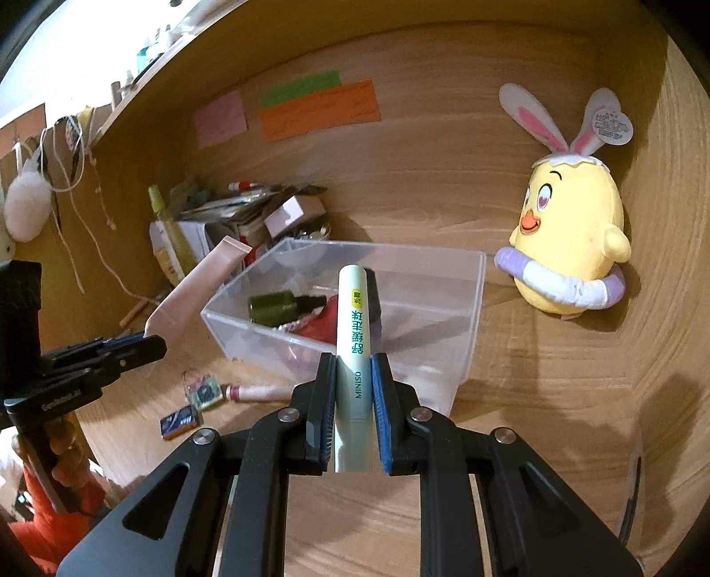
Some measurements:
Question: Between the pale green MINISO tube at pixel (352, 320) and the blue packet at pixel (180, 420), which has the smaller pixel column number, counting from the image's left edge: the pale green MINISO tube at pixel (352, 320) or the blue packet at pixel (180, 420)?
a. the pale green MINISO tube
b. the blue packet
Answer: b

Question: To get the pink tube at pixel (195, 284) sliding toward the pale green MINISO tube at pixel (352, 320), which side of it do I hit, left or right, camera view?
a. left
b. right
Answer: a

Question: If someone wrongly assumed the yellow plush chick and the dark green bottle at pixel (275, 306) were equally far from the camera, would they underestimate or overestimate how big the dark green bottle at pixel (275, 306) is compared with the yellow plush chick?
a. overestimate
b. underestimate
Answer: b

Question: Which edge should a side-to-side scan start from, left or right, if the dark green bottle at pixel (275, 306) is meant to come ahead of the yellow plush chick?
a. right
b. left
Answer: b

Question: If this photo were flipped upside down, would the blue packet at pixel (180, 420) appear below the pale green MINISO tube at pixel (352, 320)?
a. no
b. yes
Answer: a

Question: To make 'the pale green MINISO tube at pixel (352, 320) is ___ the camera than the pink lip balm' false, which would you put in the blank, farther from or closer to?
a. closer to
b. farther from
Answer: b

